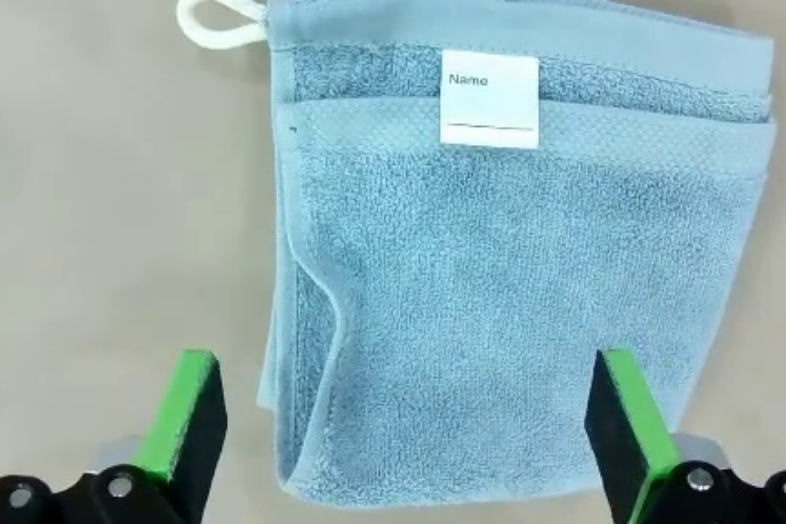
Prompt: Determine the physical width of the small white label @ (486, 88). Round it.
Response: 3cm.

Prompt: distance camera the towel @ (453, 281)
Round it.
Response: 22cm.

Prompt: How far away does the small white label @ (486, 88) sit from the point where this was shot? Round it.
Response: 20cm.

